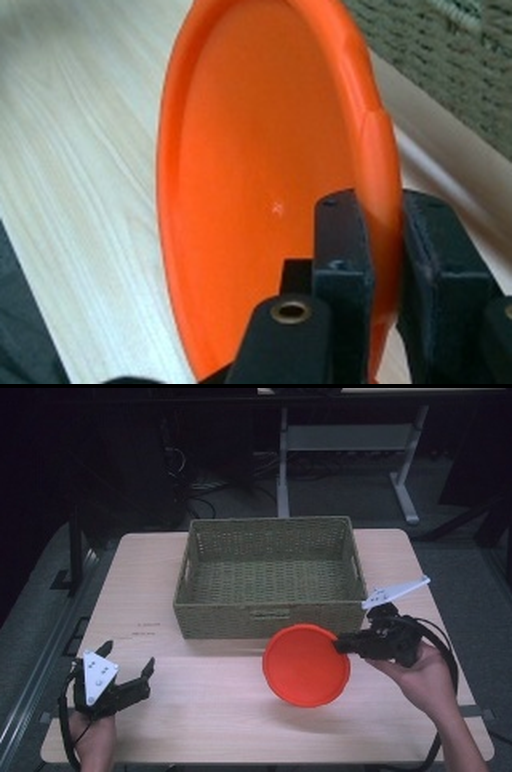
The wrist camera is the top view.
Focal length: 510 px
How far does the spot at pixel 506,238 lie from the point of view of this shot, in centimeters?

Estimated at 23.2 cm.

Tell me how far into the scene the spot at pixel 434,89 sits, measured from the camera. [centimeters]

It's 27.0 cm away.

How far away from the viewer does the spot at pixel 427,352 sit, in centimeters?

About 7.3 cm.

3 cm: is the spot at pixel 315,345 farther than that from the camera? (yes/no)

yes

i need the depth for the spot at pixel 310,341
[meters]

Maybe 0.064 m.

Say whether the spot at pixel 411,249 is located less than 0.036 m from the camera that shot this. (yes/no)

no

